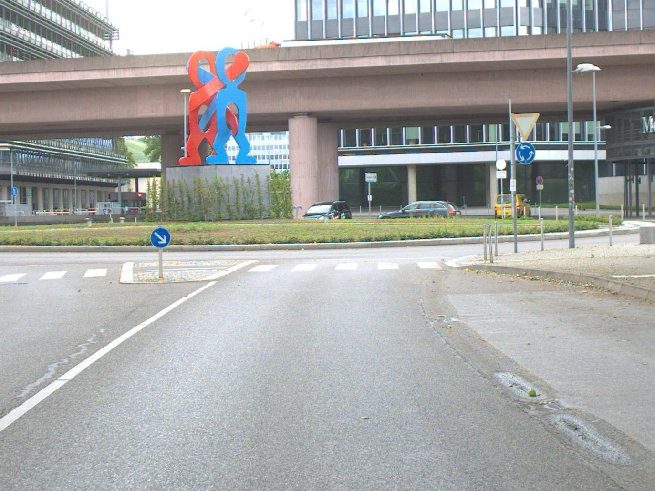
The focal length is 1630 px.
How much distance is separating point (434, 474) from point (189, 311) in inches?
582

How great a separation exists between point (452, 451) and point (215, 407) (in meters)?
2.77

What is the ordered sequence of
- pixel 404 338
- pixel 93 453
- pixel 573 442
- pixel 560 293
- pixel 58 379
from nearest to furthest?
1. pixel 93 453
2. pixel 573 442
3. pixel 58 379
4. pixel 404 338
5. pixel 560 293

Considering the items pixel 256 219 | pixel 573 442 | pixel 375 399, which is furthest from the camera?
pixel 256 219

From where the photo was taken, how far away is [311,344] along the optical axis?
18116mm

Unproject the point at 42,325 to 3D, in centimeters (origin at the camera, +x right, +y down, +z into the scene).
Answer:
(-378, 106, 2174)

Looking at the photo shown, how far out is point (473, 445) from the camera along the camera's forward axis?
10698mm

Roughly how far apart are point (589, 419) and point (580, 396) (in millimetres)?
1160

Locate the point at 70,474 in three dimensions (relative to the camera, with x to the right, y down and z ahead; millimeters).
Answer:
(-1475, 1305, 9391)

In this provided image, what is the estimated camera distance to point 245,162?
68595mm

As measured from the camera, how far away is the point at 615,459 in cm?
1033

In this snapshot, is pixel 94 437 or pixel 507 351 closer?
pixel 94 437

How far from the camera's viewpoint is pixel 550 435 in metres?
11.2

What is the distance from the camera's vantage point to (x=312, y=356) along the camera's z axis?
16831 mm

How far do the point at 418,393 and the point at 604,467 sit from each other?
3.79 metres

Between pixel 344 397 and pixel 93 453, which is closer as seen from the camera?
pixel 93 453

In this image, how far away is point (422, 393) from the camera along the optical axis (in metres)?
13.6

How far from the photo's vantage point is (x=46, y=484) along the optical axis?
915 centimetres

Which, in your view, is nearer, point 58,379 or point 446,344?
point 58,379

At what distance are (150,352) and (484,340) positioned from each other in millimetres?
4119

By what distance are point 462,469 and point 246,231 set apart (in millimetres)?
47501

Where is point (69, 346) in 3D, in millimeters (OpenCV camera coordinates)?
(-2809, 1098, 17837)

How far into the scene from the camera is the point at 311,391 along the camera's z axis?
13.7 meters
